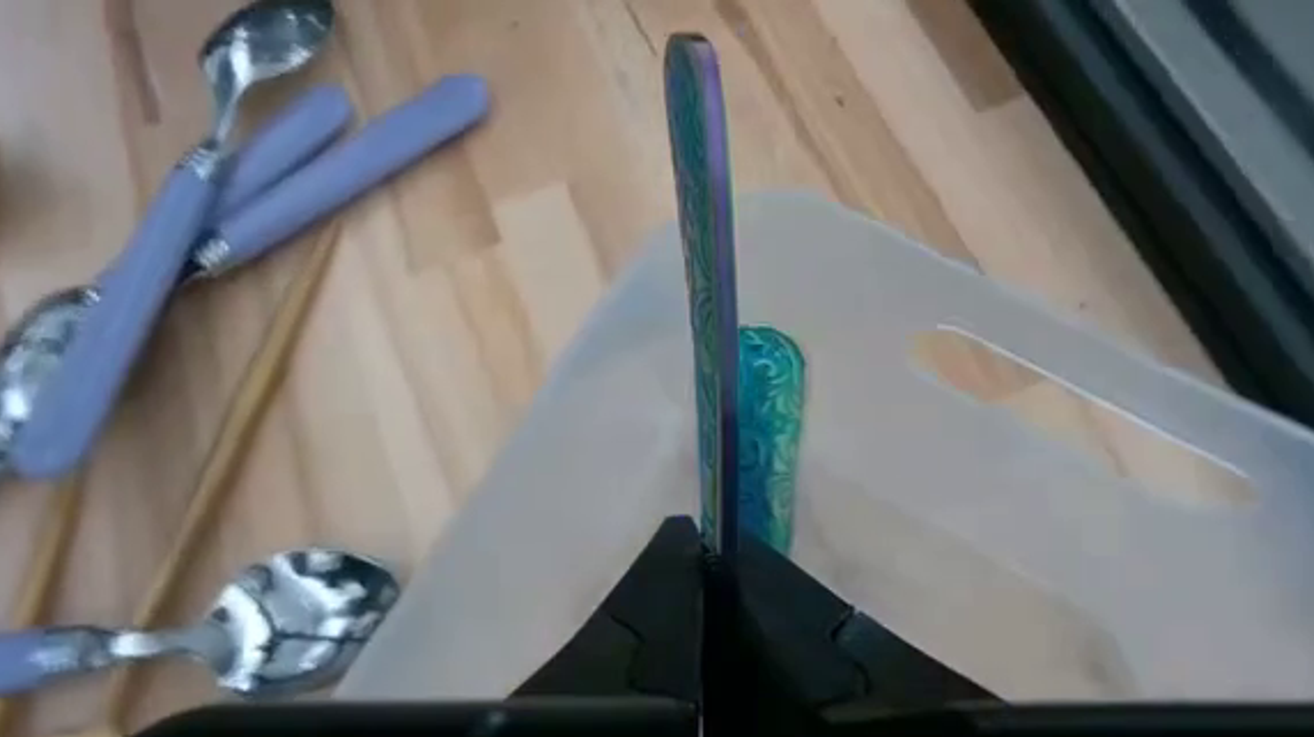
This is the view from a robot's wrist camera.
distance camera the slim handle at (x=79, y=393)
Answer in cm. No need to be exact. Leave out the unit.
17
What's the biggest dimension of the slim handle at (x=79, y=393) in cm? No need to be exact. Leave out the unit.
9
